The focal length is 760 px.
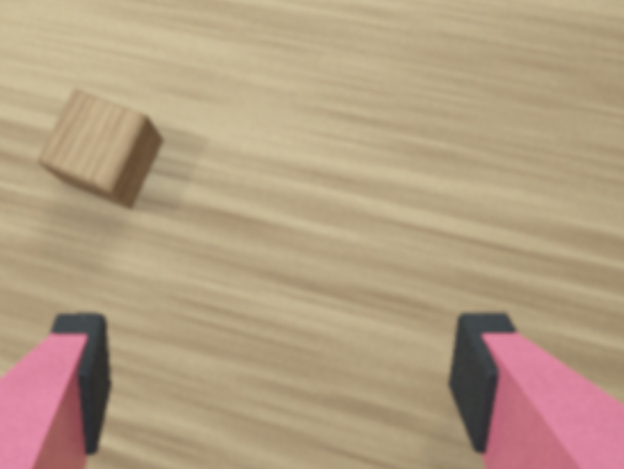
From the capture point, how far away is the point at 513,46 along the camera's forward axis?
28.5 cm

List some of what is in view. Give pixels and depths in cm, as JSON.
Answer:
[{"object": "cube", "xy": [101, 147], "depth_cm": 25.1}]

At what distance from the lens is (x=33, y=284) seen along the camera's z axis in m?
0.272

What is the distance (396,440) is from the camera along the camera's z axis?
0.848 ft

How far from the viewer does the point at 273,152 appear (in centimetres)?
27.9

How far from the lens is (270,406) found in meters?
0.262

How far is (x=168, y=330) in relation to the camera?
267mm
